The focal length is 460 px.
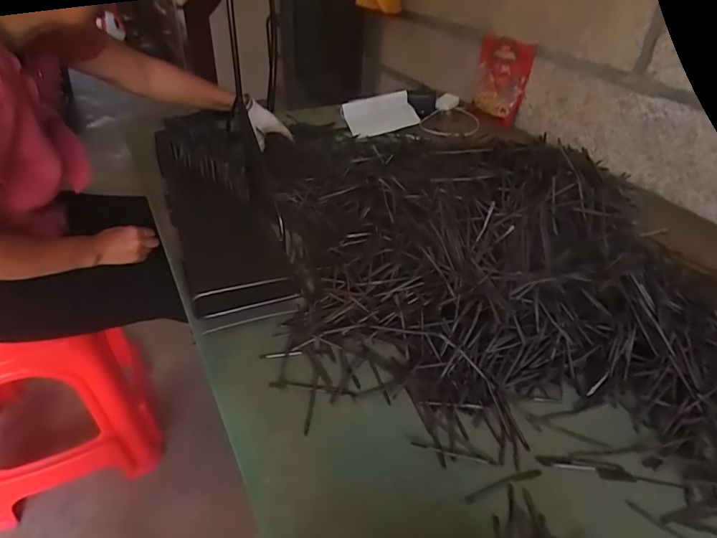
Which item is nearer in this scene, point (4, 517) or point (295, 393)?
point (295, 393)

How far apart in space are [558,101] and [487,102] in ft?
0.65

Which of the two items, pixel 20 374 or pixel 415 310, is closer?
pixel 415 310

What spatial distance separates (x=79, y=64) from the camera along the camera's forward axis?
0.87 meters

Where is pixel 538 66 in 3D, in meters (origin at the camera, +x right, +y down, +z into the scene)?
(0.458, -0.516, 1.177)

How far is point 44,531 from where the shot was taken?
100.7 cm

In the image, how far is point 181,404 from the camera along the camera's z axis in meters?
1.42

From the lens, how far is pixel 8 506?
1.00 m

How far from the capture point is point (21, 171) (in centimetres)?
75.9

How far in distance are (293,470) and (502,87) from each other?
1.14 metres

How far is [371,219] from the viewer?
2.636ft

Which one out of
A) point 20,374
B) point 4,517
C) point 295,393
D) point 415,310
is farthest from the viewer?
point 4,517

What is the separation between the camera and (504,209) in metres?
0.63

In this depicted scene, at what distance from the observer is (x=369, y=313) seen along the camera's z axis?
0.66m

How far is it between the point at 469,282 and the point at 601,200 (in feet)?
0.71

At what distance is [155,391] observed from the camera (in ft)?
4.60

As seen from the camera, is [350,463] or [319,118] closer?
[350,463]

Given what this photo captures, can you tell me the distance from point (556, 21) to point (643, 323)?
31.03 inches

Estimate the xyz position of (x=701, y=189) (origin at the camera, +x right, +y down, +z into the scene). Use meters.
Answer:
(0.719, -0.167, 0.968)

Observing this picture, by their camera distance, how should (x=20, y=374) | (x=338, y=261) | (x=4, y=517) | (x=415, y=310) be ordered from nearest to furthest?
1. (x=415, y=310)
2. (x=338, y=261)
3. (x=20, y=374)
4. (x=4, y=517)

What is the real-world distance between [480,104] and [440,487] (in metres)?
1.09

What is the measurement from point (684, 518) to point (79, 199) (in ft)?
3.69

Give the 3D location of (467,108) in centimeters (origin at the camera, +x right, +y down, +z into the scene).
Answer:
(31.1, -45.6, 131.6)
